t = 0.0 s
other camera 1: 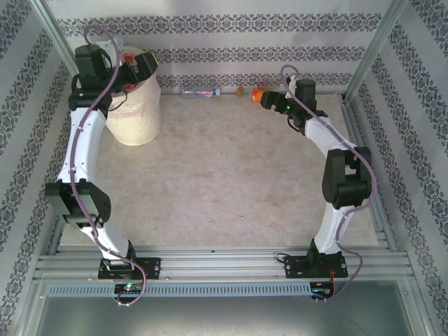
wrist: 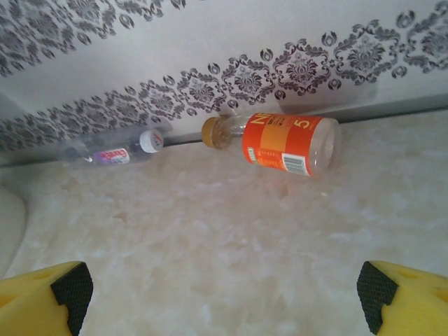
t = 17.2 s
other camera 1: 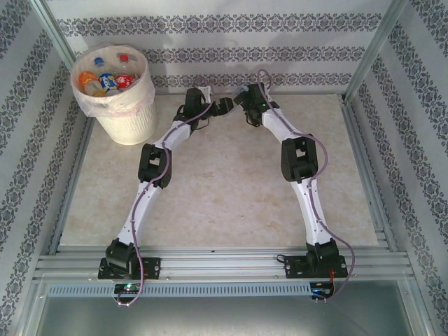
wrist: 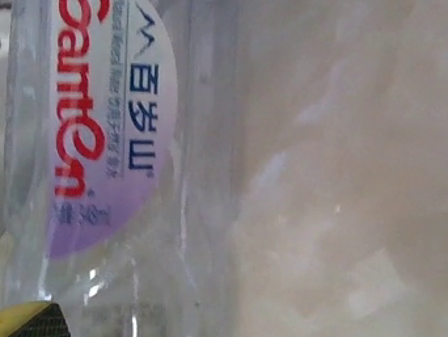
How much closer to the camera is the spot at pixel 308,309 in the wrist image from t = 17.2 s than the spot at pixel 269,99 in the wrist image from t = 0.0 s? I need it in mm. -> 192 mm
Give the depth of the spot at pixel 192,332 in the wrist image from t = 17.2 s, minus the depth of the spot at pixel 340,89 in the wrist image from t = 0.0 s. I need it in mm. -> -130 mm
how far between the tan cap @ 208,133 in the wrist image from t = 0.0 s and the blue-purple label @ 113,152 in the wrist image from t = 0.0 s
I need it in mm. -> about 150 mm
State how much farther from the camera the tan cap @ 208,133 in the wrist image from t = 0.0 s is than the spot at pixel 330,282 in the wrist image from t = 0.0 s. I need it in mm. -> about 96 mm
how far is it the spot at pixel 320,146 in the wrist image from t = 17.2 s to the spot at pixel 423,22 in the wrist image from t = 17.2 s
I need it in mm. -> about 40 mm
